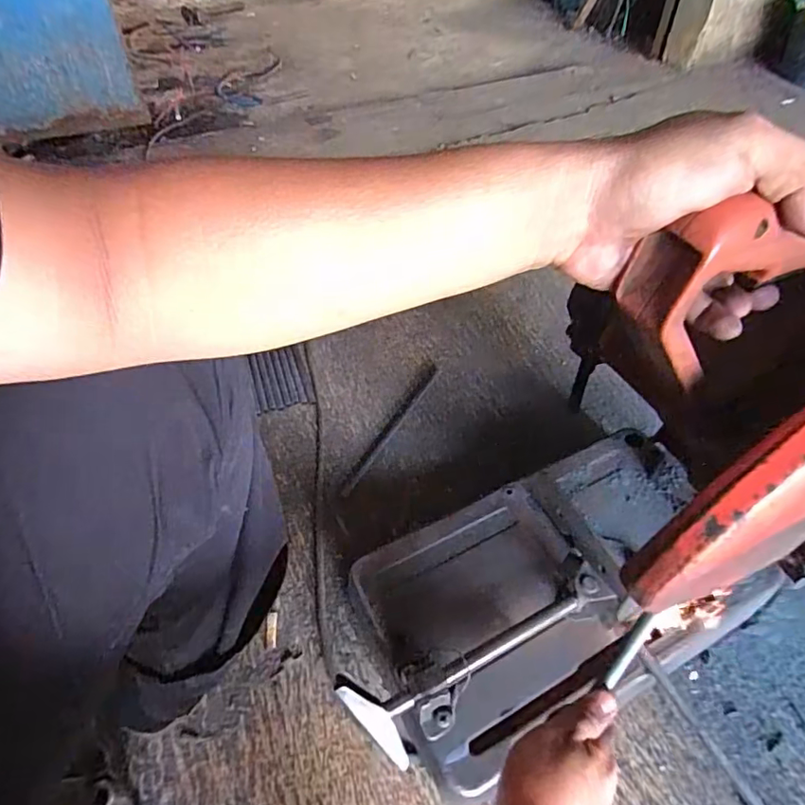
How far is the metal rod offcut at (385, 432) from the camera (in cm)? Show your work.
Edges: (435, 364), (341, 497)
Physical size ~ 25.1 cm
Apparent size = sqrt((435 - 341)**2 + (497 - 364)**2) = 163 px
Focal length ~ 540 px
Depth = focal length * physical size / apparent size = 540 * 25.1 / 163 = 83.2 cm
